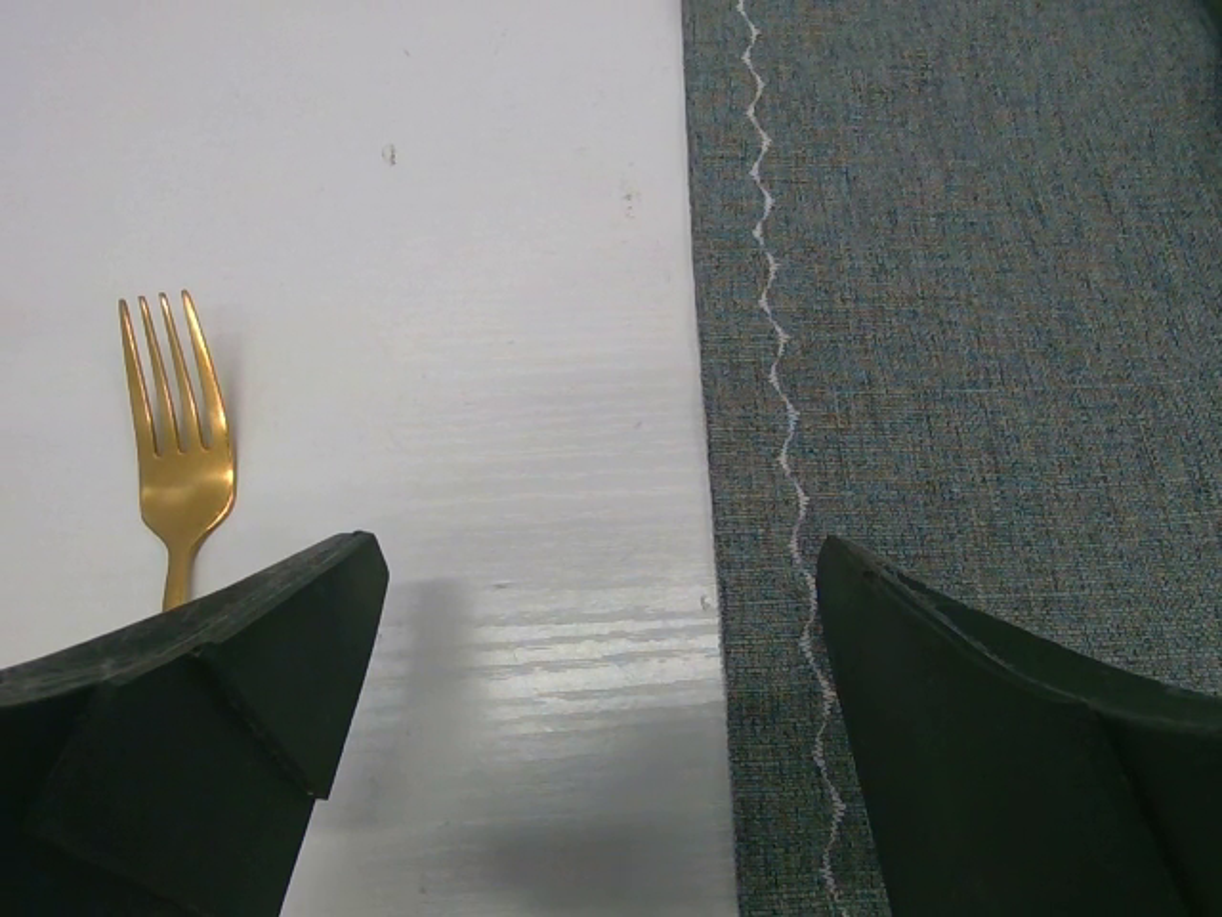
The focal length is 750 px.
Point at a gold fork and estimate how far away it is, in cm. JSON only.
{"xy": [188, 482], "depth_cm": 19.5}
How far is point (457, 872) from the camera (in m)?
0.166
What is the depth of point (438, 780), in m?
0.173
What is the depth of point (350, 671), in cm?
13.6
